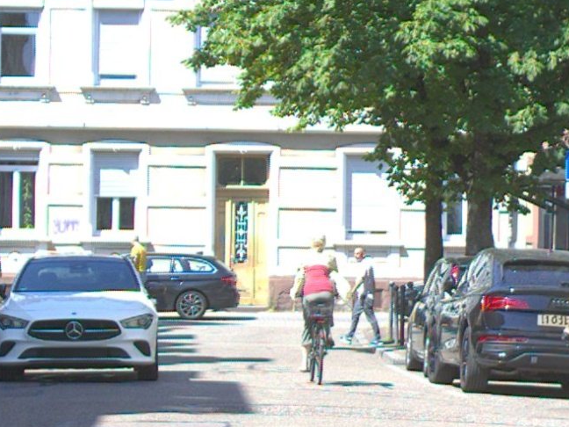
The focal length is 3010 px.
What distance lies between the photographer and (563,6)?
43.2m

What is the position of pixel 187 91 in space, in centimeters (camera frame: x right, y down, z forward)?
(-231, -287, 7164)

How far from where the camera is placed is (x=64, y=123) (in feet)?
234

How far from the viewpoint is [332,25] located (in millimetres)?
43969

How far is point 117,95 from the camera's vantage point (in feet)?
235

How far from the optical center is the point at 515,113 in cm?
4332

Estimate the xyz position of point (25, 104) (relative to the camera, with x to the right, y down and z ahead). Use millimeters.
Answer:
(-6158, -2584, 71546)

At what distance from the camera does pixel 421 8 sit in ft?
141

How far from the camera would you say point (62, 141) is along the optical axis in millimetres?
71554

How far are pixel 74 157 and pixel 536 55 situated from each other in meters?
29.6

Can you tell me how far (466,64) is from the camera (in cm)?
4638

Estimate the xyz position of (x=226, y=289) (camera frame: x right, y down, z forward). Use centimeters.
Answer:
(-127, 168, 6677)

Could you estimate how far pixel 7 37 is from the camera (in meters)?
71.6
